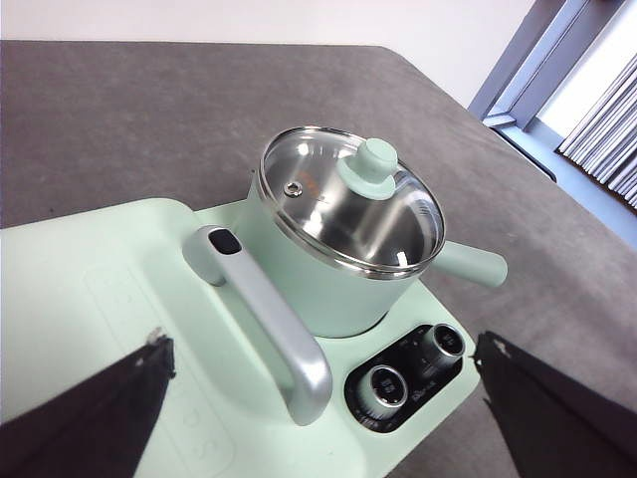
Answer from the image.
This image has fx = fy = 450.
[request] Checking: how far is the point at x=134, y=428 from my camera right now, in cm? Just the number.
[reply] 10.3
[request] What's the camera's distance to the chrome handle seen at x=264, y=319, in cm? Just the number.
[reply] 26.9
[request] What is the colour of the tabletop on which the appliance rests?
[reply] The tabletop is a dark greyish brown.
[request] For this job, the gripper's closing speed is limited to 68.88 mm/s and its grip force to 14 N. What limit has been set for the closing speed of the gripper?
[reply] 68.88 mm/s
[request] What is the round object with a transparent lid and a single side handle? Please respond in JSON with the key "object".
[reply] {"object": "pot"}
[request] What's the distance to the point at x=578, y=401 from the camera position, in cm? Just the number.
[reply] 8.3
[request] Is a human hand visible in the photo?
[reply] No, none is visible.
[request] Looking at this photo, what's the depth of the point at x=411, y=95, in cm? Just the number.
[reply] 92.5
